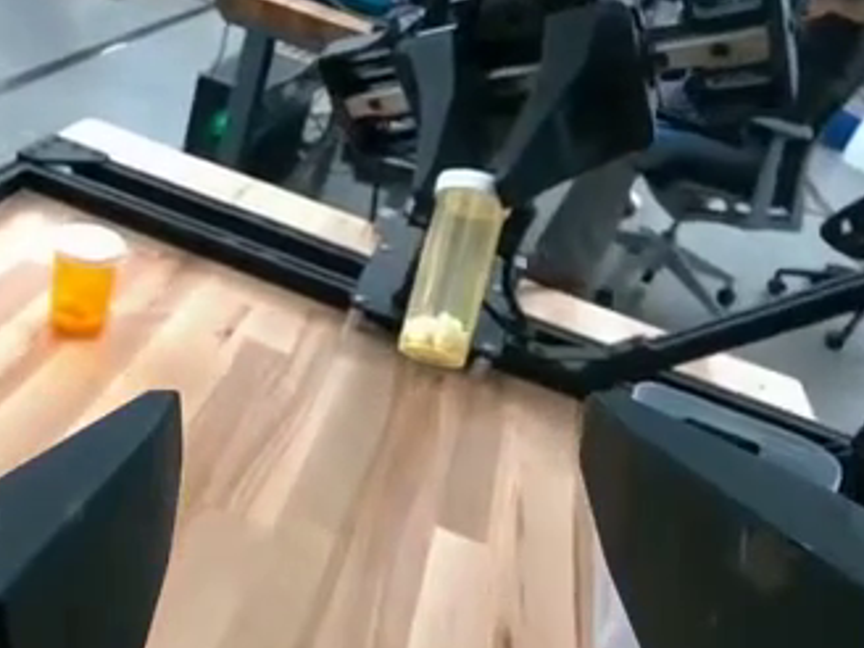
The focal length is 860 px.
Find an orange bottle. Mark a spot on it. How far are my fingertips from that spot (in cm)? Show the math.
Where the fingertips would meet: at (400, 435), depth ≈ 11.0 cm
Orange bottle: at (85, 285), depth ≈ 57.1 cm
Ahead = object depth − fingertip depth = 57.1 − 11.0 = 46.1 cm
Right of the fingertips ≈ -16.8 cm
Down from the fingertips ≈ -1.9 cm
Distance = √(ahead² + right² + down²) = √(46.1² + (-16.8)² + (-1.9)²) = 49.1 cm
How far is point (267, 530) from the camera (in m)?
0.49
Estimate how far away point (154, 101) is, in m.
3.38
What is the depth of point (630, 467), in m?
0.09
